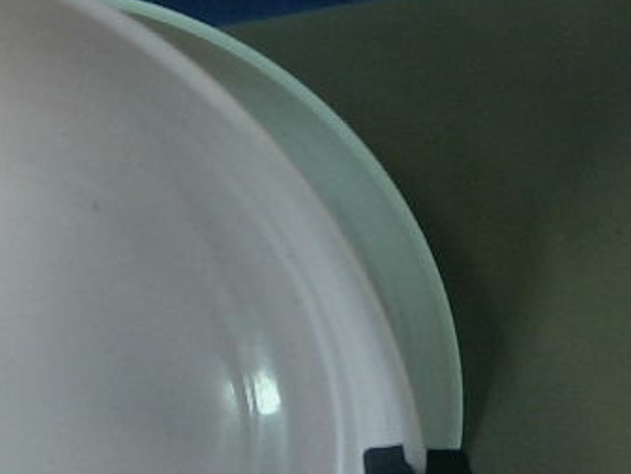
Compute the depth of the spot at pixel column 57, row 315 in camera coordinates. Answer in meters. 0.197 meters.
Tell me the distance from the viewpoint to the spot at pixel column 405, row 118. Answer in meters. It's roughly 0.221 meters from the lens.
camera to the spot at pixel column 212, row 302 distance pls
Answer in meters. 0.190 meters from the camera.
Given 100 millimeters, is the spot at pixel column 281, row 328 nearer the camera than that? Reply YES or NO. NO
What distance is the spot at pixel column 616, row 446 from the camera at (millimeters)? Its depth is about 235 millimeters.
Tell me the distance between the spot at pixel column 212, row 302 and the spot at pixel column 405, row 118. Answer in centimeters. Roughly 7.0 centimeters.
